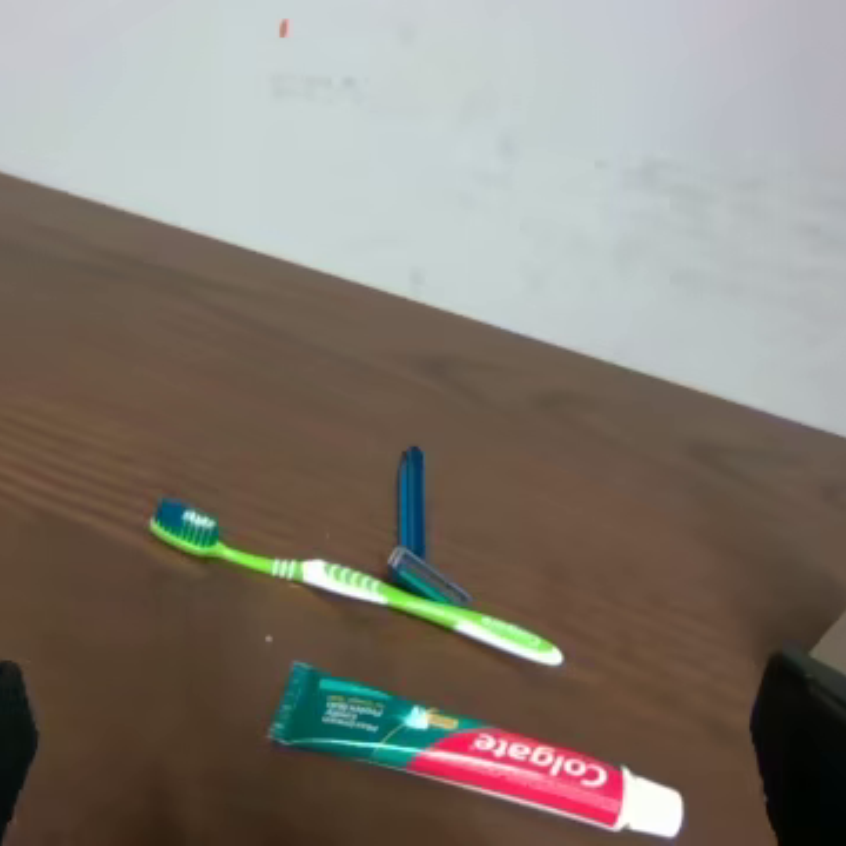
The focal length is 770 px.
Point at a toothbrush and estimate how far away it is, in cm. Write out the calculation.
Position in the image: (184, 527)
Edge pixels: (155, 516), (556, 664)
Span in pixels = √((556 - 155)² + (664 - 516)²) = 427 px
Physical span ≈ 18.3 cm
Depth = focal length · physical span / span in pixels = 770 · 18.3 / 427 = 33.0 cm
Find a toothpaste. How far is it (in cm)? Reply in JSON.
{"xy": [339, 717], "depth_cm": 26.8}
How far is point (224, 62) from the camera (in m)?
0.56
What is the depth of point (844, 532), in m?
0.48
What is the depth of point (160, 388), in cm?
42.8
